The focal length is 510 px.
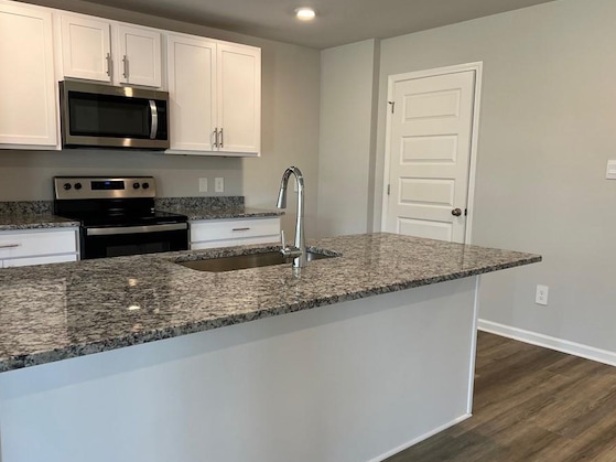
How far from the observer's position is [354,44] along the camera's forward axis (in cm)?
467

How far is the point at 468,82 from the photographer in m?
3.98

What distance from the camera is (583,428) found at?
252cm

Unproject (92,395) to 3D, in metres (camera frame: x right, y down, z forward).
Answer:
(-0.57, 0.44, 1.32)

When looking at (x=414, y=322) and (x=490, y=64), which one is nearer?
(x=414, y=322)

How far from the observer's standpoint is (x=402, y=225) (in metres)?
4.57

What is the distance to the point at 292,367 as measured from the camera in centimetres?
177

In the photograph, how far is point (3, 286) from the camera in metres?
1.54

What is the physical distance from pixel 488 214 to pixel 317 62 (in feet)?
7.40

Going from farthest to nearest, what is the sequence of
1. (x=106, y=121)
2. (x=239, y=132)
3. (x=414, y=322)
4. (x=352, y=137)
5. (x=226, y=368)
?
(x=352, y=137) → (x=239, y=132) → (x=106, y=121) → (x=414, y=322) → (x=226, y=368)

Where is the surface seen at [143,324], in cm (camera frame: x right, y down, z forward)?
(-39, 23, 120)

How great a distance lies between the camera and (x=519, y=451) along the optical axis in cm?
229

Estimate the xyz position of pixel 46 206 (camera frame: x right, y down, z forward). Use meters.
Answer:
(-1.82, -0.17, 3.46)

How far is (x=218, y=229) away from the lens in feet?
12.2

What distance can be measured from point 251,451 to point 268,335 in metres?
0.40

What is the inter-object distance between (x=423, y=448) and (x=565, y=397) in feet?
3.59

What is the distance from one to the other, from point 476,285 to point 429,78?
2.38m

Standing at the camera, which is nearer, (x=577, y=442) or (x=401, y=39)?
(x=577, y=442)

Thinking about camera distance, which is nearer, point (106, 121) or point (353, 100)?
point (106, 121)

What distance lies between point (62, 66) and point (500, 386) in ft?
10.8

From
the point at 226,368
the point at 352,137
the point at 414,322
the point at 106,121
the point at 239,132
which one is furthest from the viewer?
the point at 352,137

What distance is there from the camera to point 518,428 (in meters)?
2.49

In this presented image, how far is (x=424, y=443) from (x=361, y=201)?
2.72 metres
